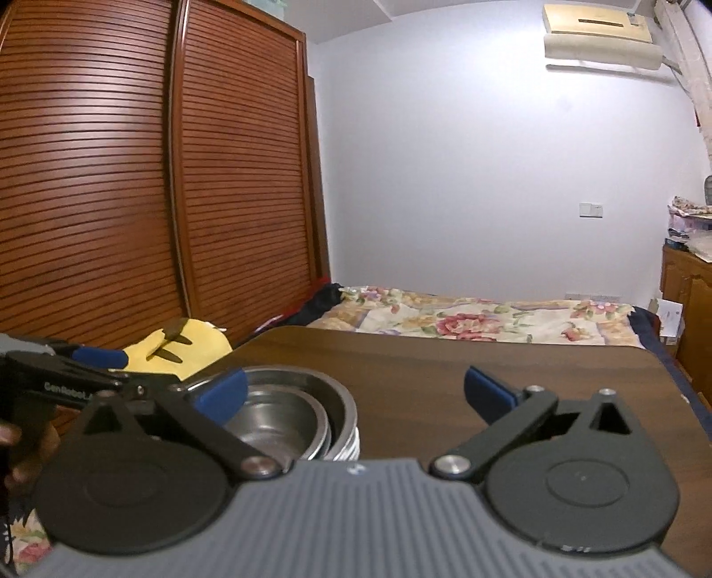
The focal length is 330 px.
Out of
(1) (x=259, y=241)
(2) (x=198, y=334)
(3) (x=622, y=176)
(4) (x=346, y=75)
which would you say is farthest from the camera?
(4) (x=346, y=75)

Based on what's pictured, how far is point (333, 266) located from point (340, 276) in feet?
0.338

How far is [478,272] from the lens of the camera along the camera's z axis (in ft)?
6.932

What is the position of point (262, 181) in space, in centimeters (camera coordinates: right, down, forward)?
(-36.8, -42.4, 117.5)

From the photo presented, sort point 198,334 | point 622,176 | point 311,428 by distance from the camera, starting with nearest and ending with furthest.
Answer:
point 311,428 → point 198,334 → point 622,176

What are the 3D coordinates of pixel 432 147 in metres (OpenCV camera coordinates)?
(0.497, -0.965, 2.017)

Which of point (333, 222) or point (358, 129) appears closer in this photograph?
point (358, 129)

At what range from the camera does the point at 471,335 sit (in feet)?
3.726

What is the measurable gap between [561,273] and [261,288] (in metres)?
1.817

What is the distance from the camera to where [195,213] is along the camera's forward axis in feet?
2.985

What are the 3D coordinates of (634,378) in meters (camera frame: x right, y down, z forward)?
(0.358, 0.113, 0.302)

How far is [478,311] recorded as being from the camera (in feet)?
4.423

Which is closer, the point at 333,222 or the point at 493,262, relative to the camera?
the point at 493,262

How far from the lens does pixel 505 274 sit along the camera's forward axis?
2.033 meters

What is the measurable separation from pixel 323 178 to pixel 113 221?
1934mm

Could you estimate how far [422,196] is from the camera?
2.143m

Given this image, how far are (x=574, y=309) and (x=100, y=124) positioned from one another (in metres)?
1.793

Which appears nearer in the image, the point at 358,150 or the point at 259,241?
the point at 259,241

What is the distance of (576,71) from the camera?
1.415 metres

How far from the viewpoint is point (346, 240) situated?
8.181 ft

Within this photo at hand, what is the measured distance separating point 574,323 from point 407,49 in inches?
81.67

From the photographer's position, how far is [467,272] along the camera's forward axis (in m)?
2.143

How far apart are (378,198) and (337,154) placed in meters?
0.485
